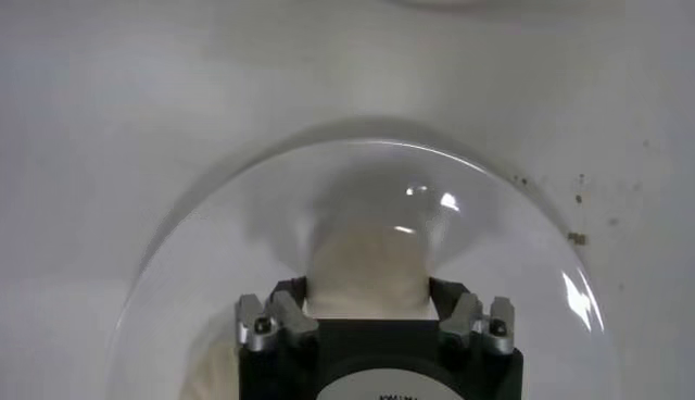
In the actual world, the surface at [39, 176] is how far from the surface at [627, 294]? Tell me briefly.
That's roughly 16.7in.

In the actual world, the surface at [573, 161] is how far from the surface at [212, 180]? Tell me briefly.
That's roughly 10.4in.

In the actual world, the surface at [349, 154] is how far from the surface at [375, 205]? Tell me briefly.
That's roughly 1.5in.

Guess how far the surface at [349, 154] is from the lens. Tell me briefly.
It's about 8.9in away.

